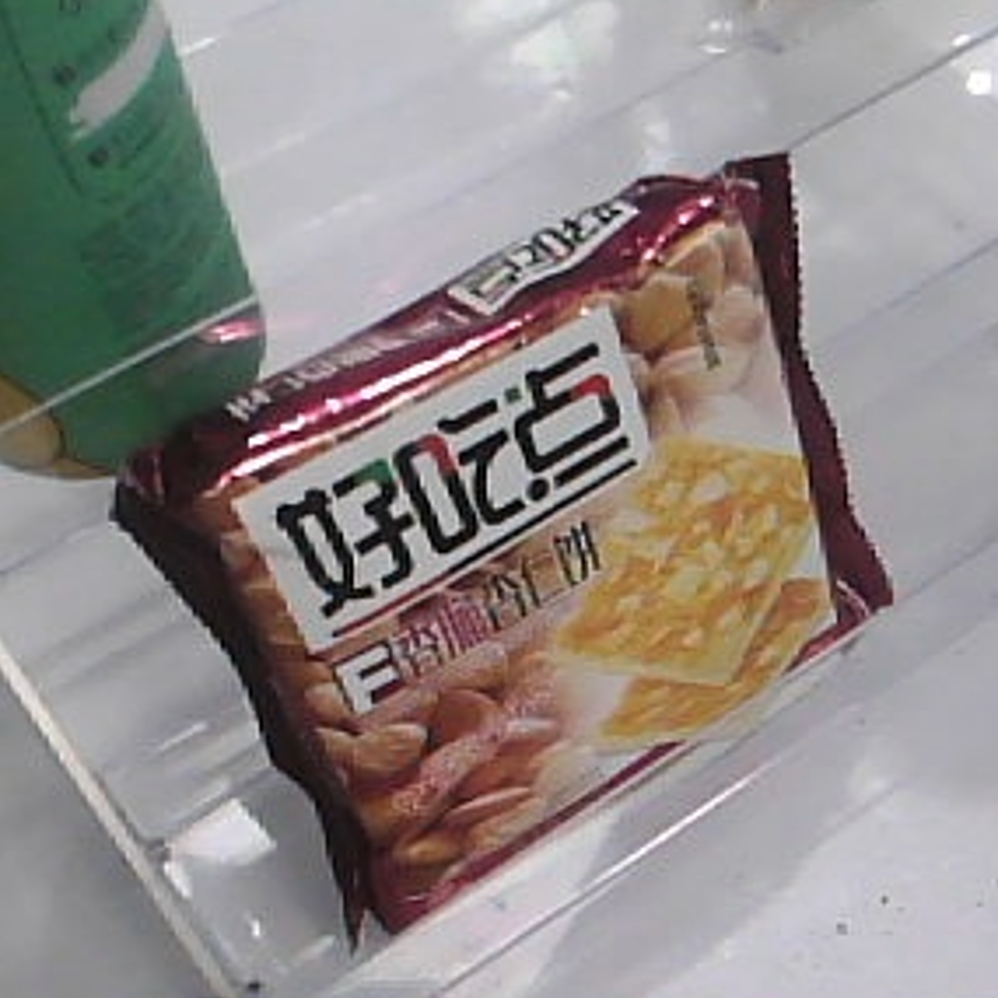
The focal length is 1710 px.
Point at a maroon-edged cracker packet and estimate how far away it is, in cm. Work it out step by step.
Pixel: (509, 544)
Edges: (252, 699), (809, 382)
Apparent size = sqrt((809 - 252)**2 + (699 - 382)**2) = 641 px
Actual size ~ 13.4 cm
Distance = focal length * actual size / apparent size = 1710 * 13.4 / 641 = 35.7 cm
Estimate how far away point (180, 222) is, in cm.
30.6
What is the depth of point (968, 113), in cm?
54.2
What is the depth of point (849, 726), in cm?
41.8
